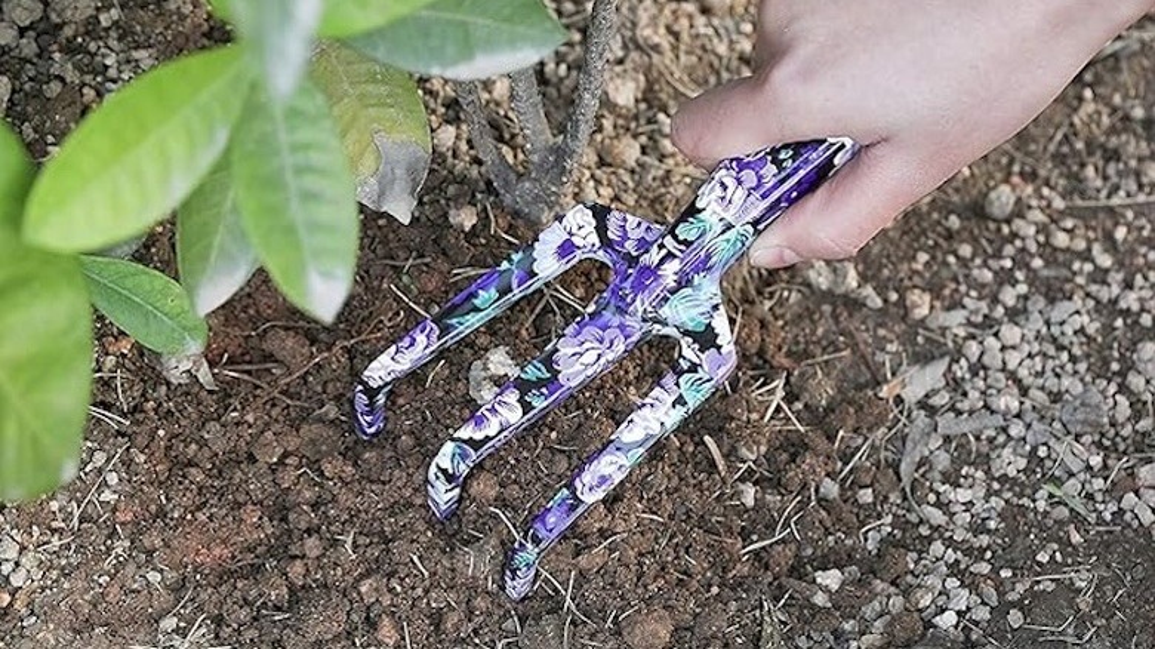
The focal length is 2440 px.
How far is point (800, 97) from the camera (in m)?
0.707
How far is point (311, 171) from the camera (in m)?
0.578
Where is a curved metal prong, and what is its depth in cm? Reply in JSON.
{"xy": [501, 295], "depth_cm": 72.6}
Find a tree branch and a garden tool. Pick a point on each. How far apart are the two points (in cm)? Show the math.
Tree branch: pixel (486, 140), depth ≈ 76.9 cm
Garden tool: pixel (606, 329), depth ≈ 72.5 cm
Offset across the image ≈ 7.0 cm
Depth offset = 76.9 - 72.5 = 4.4 cm
Distance = √(offset across the image² + depth offset²) = √(7.0² + 4.4²) = 8.3 cm
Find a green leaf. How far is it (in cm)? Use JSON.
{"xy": [296, 199], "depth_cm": 57.6}
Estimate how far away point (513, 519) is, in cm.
74.8
